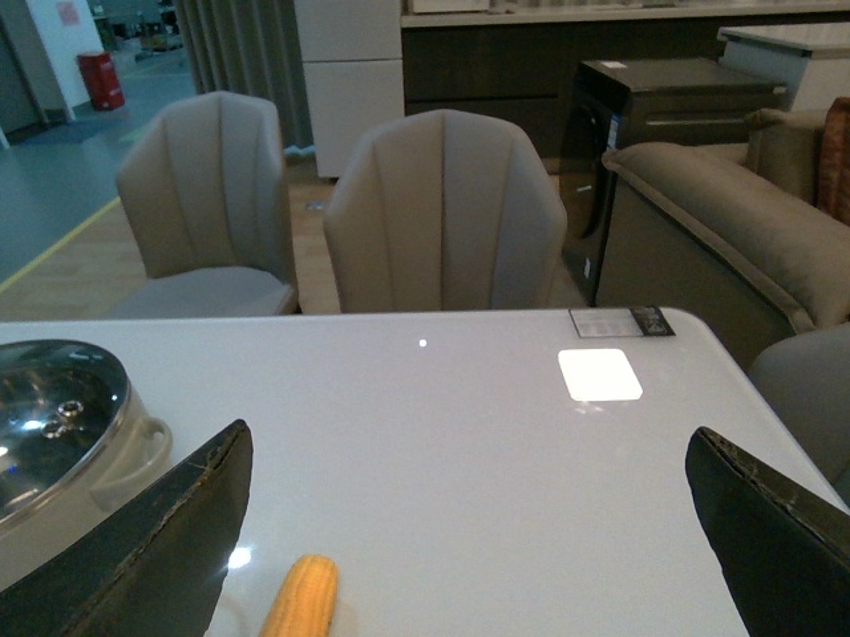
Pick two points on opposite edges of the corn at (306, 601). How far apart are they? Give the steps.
True size ~ 4.2 cm
Opposite edges: (278, 592), (332, 610)
Apparent size = sqrt((332 - 278)**2 + (610 - 592)**2) = 57 px
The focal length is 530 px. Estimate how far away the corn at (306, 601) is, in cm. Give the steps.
Depth = focal length * true size / apparent size = 530 * 4.2 / 57 = 39.1 cm
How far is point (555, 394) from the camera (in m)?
0.66
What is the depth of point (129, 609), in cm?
6.5
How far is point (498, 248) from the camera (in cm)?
108.1
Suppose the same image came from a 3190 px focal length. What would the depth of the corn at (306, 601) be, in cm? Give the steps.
Depth = focal length * true size / apparent size = 3190 * 4.2 / 57 = 235.1 cm
